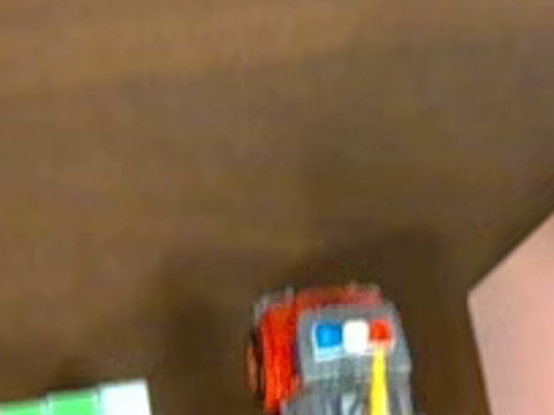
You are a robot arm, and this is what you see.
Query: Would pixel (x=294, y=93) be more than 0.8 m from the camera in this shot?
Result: nope
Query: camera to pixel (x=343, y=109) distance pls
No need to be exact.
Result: Maybe 0.45 m.
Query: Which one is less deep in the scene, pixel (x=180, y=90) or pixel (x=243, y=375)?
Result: Looks like pixel (x=243, y=375).
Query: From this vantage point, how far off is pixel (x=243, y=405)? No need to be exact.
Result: Maybe 0.38 m.
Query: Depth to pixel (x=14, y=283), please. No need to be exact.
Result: Roughly 0.39 m.
